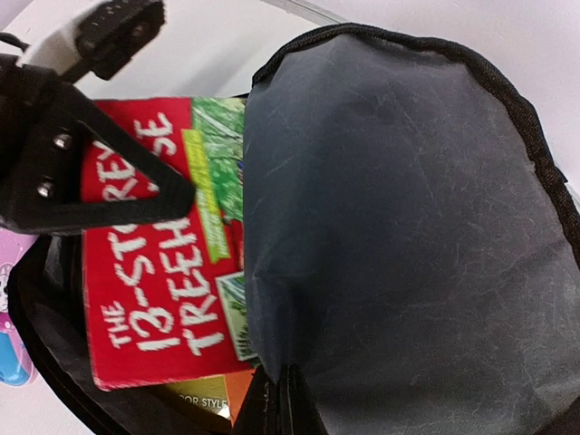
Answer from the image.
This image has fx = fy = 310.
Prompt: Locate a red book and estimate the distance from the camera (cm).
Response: (154, 272), 12.0cm

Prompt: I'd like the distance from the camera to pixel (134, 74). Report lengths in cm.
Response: 30.1

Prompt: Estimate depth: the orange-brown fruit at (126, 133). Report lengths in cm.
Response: no orange-brown fruit visible

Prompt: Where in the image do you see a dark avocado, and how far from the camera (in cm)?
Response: not found

